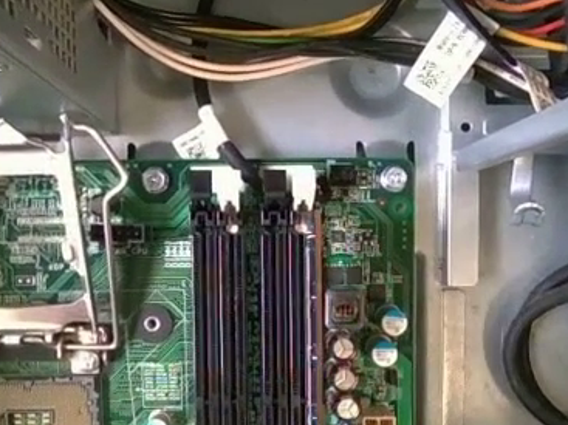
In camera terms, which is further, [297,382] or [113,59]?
[113,59]

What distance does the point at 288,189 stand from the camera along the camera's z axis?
17.2cm

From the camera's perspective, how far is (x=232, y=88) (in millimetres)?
195

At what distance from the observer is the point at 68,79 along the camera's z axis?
14.7 centimetres

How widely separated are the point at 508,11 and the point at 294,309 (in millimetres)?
98

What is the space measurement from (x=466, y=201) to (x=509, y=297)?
0.121 ft

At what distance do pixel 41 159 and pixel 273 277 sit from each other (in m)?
0.07

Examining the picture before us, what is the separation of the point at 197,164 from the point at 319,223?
0.133ft

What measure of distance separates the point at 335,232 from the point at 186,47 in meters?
0.07

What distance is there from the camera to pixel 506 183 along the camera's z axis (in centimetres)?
20.1

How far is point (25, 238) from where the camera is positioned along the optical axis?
18.2 centimetres

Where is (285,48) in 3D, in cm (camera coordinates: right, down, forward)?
(0.0, -4.9, 19.0)

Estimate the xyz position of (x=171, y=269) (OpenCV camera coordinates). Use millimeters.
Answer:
(-34, 17, 183)

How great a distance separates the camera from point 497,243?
0.662 feet

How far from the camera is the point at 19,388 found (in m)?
0.18

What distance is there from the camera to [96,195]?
0.17 meters

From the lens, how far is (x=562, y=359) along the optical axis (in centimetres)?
20.1

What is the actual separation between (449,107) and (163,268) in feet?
0.33

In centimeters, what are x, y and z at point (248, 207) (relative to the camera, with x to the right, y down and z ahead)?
(-1.0, -0.1, 17.7)

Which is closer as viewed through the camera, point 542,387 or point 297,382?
point 297,382

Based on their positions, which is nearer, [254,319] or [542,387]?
[254,319]
